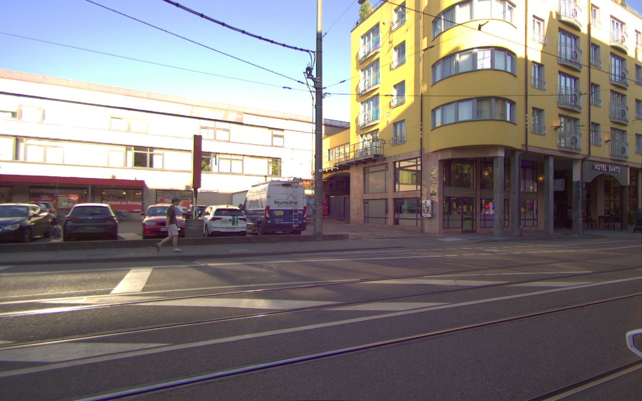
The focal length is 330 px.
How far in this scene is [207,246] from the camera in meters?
14.0

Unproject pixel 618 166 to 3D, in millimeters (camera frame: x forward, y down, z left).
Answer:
(25896, -2732, -23204)

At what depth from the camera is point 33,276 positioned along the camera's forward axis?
32.9 feet

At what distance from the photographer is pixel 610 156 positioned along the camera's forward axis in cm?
2486

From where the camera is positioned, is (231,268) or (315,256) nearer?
(231,268)

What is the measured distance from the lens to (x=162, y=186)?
96.2 ft

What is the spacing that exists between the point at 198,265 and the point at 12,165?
77.8 feet

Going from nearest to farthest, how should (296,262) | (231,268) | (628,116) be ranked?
(231,268) < (296,262) < (628,116)

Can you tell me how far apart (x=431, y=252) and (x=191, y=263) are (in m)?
9.95

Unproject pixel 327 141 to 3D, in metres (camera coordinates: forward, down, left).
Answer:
(34.93, -6.29, -0.43)

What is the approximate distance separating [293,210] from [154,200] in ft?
63.5

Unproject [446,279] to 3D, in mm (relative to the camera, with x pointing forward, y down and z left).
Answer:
(8514, 1917, -3186)

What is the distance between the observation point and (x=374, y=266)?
11.2 m

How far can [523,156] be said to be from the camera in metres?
22.4

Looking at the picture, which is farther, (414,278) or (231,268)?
(231,268)

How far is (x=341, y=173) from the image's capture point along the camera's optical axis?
31.5 meters

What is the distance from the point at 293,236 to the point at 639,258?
513 inches

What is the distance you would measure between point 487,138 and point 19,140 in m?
32.7

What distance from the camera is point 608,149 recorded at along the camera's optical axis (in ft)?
81.1

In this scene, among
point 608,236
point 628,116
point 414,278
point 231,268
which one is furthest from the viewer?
point 628,116

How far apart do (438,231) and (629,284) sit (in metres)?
12.9

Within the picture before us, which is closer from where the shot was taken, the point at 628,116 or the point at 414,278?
the point at 414,278

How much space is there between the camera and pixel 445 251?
14658 mm
